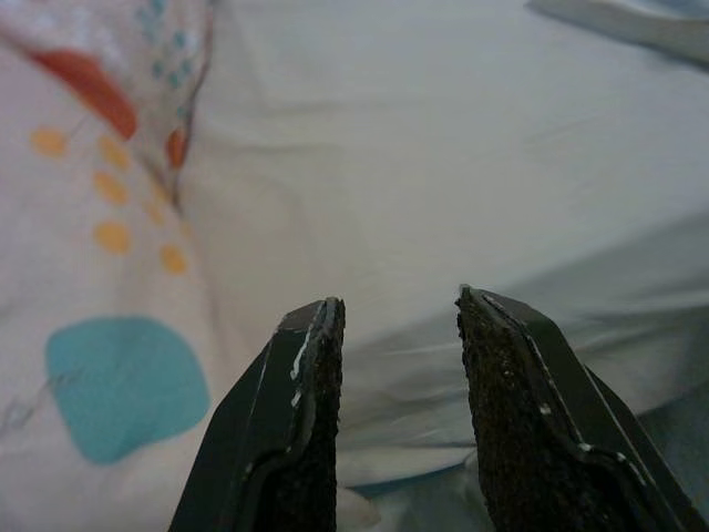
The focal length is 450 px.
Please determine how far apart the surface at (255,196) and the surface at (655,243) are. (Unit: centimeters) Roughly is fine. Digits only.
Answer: 25
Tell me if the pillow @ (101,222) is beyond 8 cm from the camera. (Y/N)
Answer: Y
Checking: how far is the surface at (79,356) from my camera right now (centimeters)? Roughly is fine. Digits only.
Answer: 16
